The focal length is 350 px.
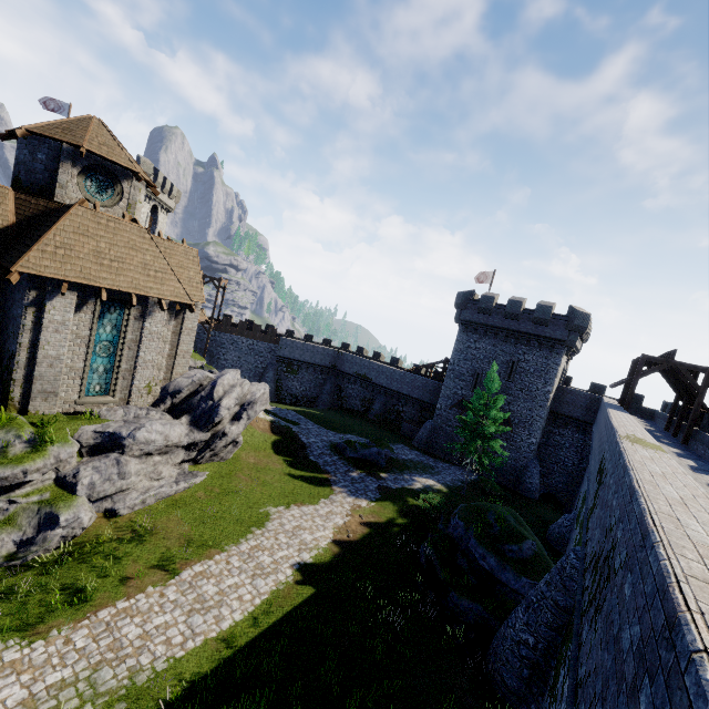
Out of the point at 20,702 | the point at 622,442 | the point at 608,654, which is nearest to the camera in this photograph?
the point at 608,654

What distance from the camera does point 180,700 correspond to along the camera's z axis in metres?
9.82

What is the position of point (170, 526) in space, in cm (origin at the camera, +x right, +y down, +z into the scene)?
(-825, 771, 1586)

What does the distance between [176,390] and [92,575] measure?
895cm

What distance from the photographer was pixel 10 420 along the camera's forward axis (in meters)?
13.5

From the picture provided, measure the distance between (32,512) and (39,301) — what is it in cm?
802

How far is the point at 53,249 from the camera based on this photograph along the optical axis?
14.3 meters

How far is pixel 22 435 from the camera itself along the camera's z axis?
13.2 meters

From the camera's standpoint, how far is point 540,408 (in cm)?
3222

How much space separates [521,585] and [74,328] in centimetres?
2245

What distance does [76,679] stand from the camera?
9641mm

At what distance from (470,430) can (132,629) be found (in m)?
22.9

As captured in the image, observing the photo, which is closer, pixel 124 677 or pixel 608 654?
pixel 608 654

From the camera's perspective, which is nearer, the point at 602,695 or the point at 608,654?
the point at 602,695

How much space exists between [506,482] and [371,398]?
1897cm

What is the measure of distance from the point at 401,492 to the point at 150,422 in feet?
56.4

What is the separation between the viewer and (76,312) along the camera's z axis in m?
15.3

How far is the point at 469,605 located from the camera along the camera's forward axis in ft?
50.5

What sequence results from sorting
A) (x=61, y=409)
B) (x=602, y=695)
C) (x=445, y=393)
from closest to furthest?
1. (x=602, y=695)
2. (x=61, y=409)
3. (x=445, y=393)

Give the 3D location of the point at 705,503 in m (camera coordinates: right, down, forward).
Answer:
(4.55, 1.93, 4.60)

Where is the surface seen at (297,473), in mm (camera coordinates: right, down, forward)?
(-3956, 8257, 24578)

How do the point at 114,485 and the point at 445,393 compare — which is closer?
the point at 114,485

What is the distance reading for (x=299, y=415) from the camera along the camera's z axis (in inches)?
1473
